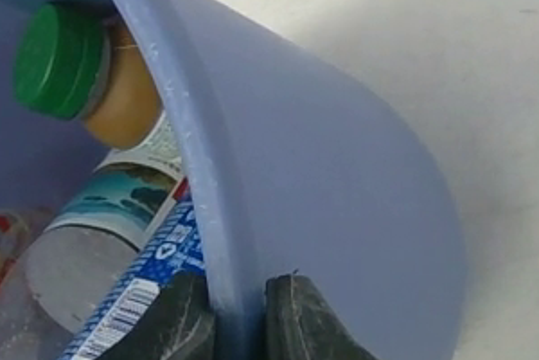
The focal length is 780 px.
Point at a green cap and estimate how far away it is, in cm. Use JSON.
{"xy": [56, 71], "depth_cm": 29.1}
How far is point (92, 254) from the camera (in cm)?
29.4
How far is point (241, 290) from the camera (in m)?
0.133
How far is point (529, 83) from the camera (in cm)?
40.3
